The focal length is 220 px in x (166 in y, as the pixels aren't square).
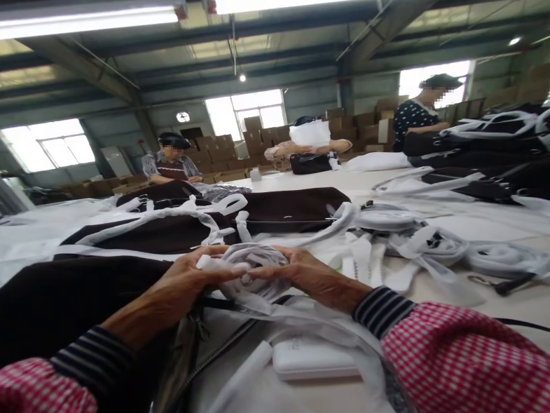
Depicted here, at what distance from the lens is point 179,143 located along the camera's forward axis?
157.4cm

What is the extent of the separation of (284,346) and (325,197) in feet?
1.553

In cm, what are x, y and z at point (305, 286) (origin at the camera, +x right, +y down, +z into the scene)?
(3.6, 12.9, 26.7)

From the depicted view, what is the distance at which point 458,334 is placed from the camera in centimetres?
20.9

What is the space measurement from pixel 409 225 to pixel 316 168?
3.640 ft

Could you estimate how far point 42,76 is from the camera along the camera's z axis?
4.305 metres

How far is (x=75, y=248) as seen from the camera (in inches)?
15.81

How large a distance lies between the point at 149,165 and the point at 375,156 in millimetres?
1524

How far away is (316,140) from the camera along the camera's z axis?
4.816 feet

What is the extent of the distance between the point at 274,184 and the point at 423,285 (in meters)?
1.109

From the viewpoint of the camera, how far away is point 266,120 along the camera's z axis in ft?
17.490

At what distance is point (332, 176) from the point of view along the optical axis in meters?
1.324

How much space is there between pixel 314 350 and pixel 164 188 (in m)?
0.998

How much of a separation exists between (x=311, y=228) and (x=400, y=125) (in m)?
1.721

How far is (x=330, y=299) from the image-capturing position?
26.8cm

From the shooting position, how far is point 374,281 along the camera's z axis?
1.145ft

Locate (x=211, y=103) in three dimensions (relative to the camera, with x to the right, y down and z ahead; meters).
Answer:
(-1.582, -3.380, 5.412)

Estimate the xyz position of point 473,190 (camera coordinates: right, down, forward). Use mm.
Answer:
(548, -56, 656)
